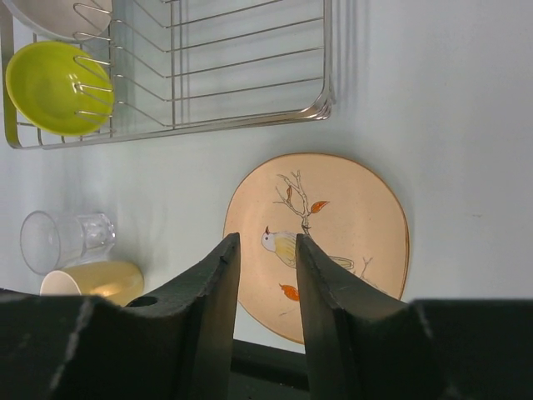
If a pan meant to centre the tan-yellow handled mug went the right way but far too far, which edge of the view would the tan-yellow handled mug drift toward, left or right?
Right
Which half of the frame is the better place to drop a tool that must not touch the tan-yellow handled mug, left or right?
Right
